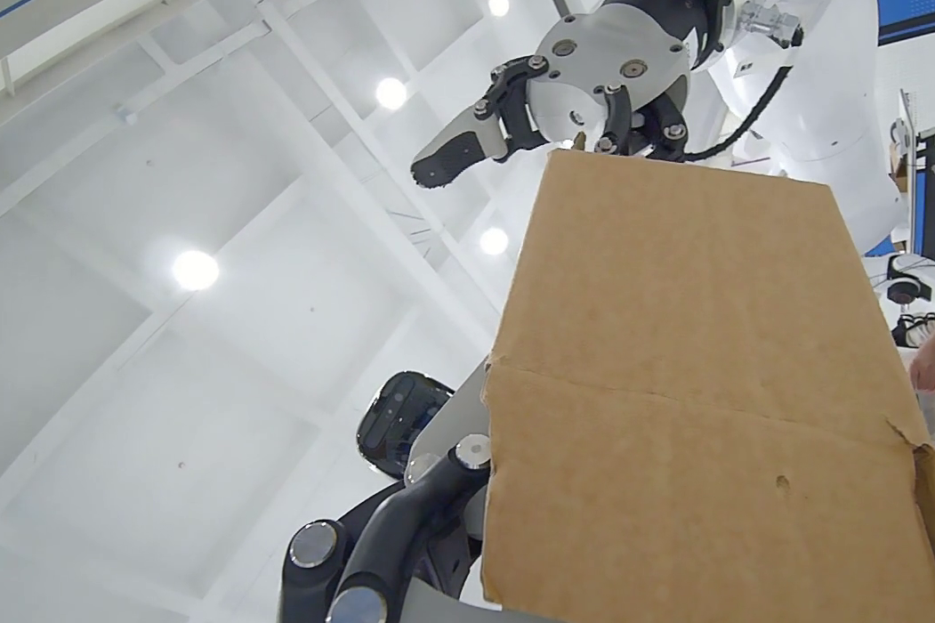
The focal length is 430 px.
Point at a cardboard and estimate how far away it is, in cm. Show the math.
Position in the image: (706, 423)
Edges: (486, 387), (926, 442)
Span in pixels = √((926 - 486)² + (442 - 387)²) = 443 px
Real span ≈ 7.4 cm
Distance from the camera = focal length × real span / span in pixels = 430 × 7.4 / 443 = 7.2 cm
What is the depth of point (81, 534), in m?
2.691
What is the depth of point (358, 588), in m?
0.062
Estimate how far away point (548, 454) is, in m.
0.065
